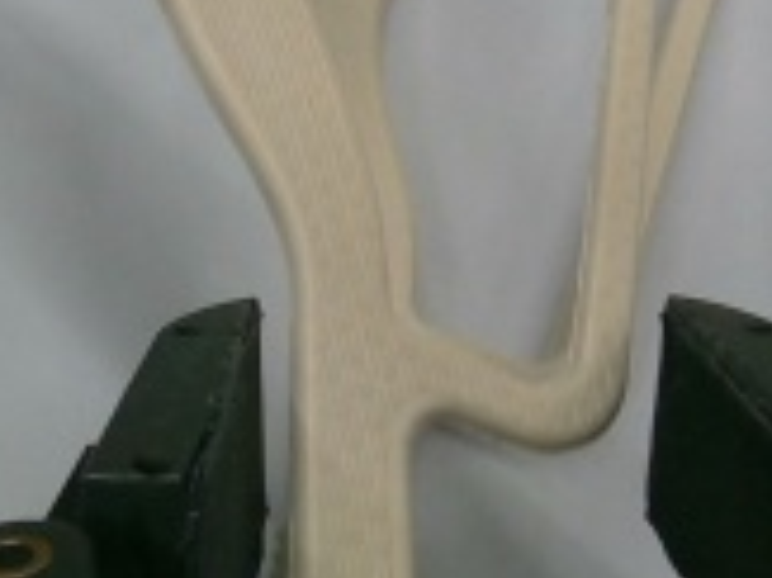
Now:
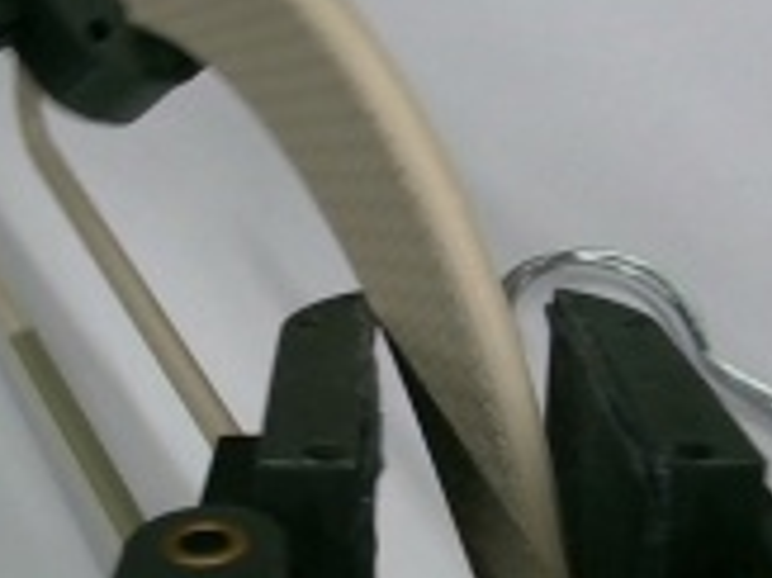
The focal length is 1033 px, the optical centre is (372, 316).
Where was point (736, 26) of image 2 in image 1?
out of view
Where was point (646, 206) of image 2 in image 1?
out of view
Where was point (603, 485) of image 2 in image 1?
on the gripper
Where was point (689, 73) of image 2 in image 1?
out of view
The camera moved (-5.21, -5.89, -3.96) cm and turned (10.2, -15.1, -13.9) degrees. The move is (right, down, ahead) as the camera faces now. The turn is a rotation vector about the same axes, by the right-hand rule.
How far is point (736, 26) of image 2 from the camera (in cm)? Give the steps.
Same point in image 1: out of view, so can't triangulate
Depth by eye ≈ 32.7 cm
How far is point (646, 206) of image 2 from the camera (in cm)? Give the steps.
Same point in image 1: out of view, so can't triangulate
Depth by eye ≈ 27.4 cm
